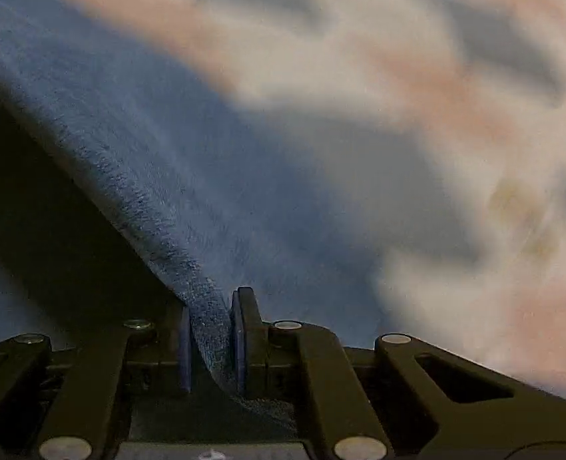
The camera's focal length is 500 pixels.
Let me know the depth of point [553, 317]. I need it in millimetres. ~340 millimetres.
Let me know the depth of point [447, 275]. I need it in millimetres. ~338 millimetres.
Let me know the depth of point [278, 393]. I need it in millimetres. ~96 millimetres.
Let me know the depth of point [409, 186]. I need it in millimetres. ~361 millimetres.
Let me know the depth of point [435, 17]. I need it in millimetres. ~472 millimetres.
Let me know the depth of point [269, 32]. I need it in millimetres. ~417 millimetres.
